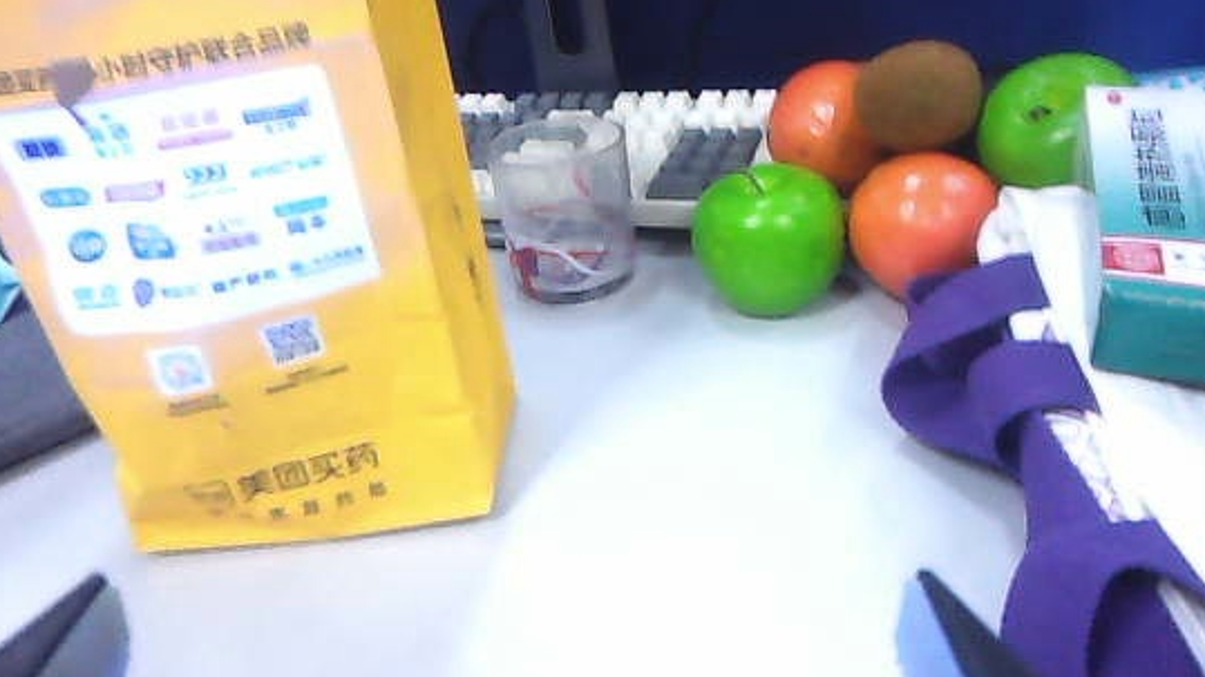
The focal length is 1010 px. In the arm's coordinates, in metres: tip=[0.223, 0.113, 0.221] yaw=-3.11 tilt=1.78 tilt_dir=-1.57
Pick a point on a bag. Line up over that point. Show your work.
Bag: pixel (217, 155)
Going straight down, the gripper lands: below the image
Gap right in the image: about -0.130 m
Gap up in the image: about 0.250 m
Image right, in the arm's axes = (cos(yaw), sin(yaw)) = (cos(-3.11), sin(-3.11)) = (-1.000, -0.032)
Image up, in the arm's axes = (-sin(yaw), cos(yaw)) = (0.032, -1.000)
Move = gap right * image right + gap up * image up = -0.130 * (-1.000, -0.032) + 0.250 * (0.032, -1.000) = (0.138, -0.246) m
Goal = tip + move = (0.223, 0.113) + (0.138, -0.246) = (0.361, -0.133) m
Length of the move = sqrt(0.138^2 + (-0.246)^2) = 0.282 m
Lined up already (within 0.02 m)? 0.282 >= 0.02, so no
